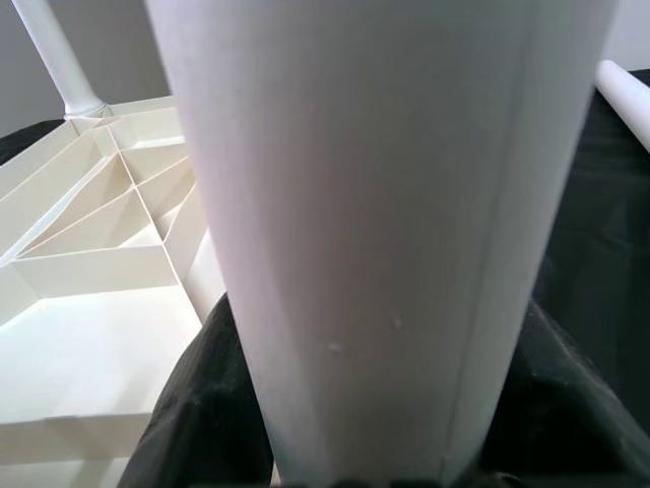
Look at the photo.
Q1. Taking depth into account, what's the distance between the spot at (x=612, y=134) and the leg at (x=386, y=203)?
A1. 401 mm.

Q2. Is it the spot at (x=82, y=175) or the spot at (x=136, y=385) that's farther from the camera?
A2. The spot at (x=82, y=175).

